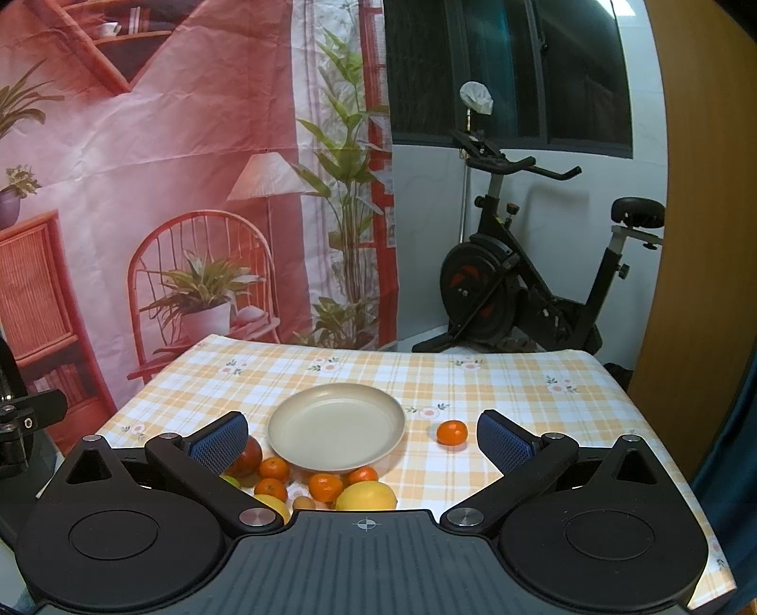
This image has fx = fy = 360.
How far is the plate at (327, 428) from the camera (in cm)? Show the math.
Physical span: about 19.4 cm
Edges: (267, 427), (404, 427)
Span in pixels = 404 - 267 = 137 px
Depth = focal length * physical span / span in pixels = 360 * 19.4 / 137 = 51.0 cm
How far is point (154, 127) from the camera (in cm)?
60.9
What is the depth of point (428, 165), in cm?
159.9
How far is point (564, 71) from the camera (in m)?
1.116
